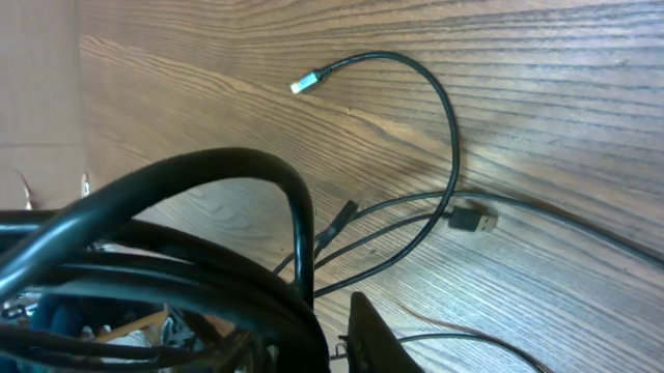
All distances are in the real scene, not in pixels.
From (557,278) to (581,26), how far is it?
0.498 feet

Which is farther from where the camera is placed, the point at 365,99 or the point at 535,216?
the point at 365,99

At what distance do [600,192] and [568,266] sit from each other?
0.051m

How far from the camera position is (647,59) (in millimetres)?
174

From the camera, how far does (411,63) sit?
0.822 ft

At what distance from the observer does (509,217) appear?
0.227 m

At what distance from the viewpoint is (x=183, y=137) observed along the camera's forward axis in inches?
18.58

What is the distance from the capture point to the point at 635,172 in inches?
7.23

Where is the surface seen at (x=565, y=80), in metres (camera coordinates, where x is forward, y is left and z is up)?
(0.196, -0.139, 0.061)

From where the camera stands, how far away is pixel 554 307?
0.219 meters

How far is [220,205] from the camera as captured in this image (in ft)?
1.449

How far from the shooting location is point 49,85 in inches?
26.03

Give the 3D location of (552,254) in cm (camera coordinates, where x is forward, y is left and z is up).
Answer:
(21.5, -14.3, -4.5)

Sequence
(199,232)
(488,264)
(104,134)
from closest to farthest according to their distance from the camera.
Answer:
1. (488,264)
2. (199,232)
3. (104,134)

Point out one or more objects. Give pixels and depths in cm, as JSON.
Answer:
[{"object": "table", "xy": [249, 119], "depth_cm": 37.7}]

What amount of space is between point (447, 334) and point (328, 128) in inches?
7.90

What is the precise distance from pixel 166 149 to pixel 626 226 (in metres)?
0.529
